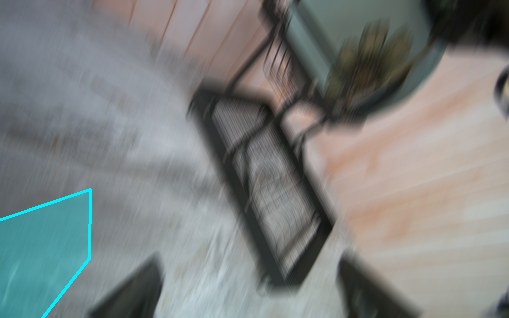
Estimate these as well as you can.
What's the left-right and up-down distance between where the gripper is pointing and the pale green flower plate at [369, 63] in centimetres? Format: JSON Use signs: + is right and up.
{"right_cm": 18.3, "up_cm": 9.3}
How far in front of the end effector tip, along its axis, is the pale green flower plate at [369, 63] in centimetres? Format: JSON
{"result_cm": 23.6}
